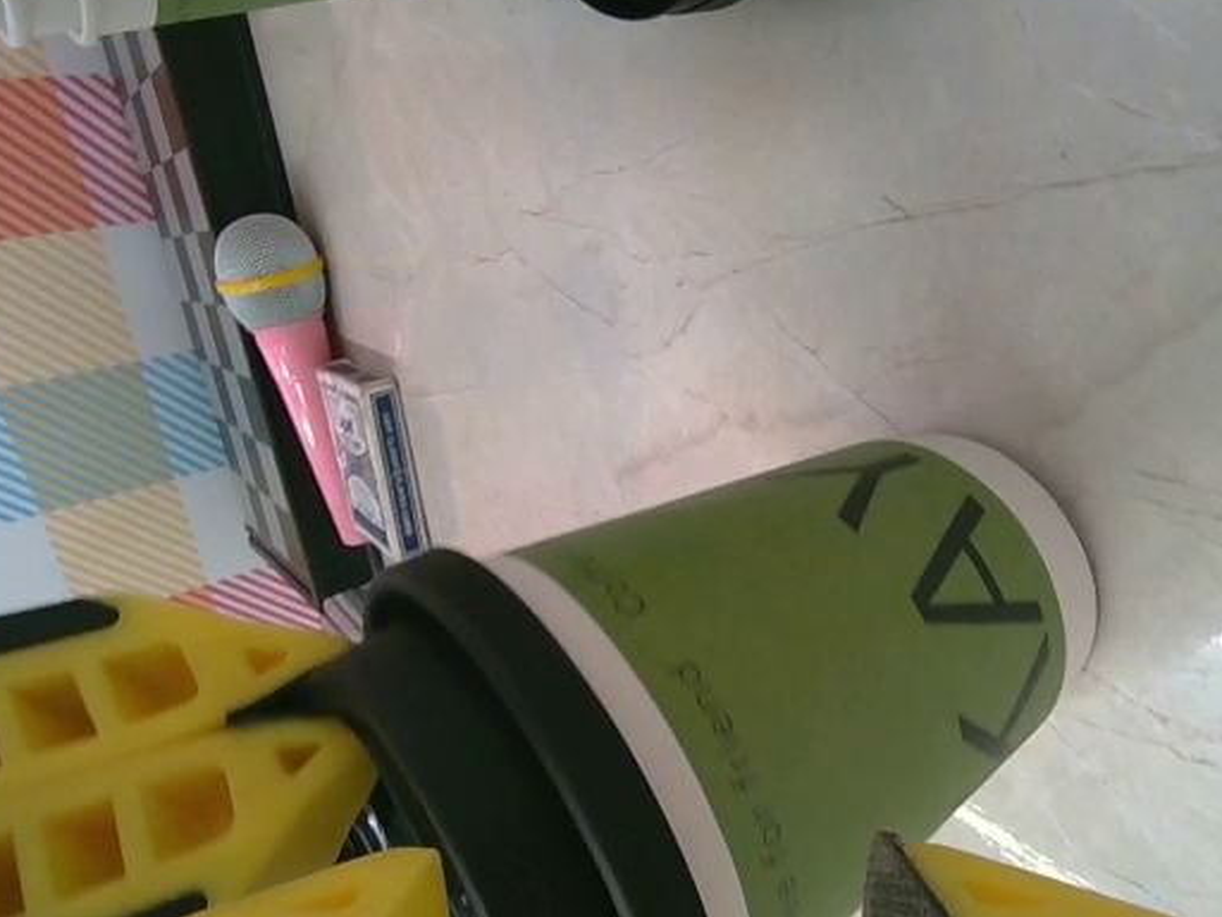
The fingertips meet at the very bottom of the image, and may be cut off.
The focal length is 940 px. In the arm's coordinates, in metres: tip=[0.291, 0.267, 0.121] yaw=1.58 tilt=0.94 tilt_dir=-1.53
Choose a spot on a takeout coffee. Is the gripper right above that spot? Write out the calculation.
Takeout coffee: pixel (848, 636)
Where the gripper would land: (1213, 560)
Error right in the picture ≈ -0.021 m
Error up in the picture ≈ 0.000 m
Picture right, in the arm's axes = (cos(yaw), sin(yaw)) = (cos(1.58), sin(1.58)) = (-0.009, 1.000)
Picture up, in the arm's axes = (-sin(yaw), cos(yaw)) = (-1.000, -0.009)
Move = error right × picture right + error up × picture up = -0.021 × (-0.009, 1.000) + 0.000 × (-1.000, -0.009) = (0.000, -0.021) m
New position = tip + move = (0.291, 0.267) + (0.000, -0.021) = (0.291, 0.246) m
Length of the move = √(0.000² + (-0.021)²) = 0.021 m
Lined up (within 0.02 m)? 0.021 ≥ 0.02, so no
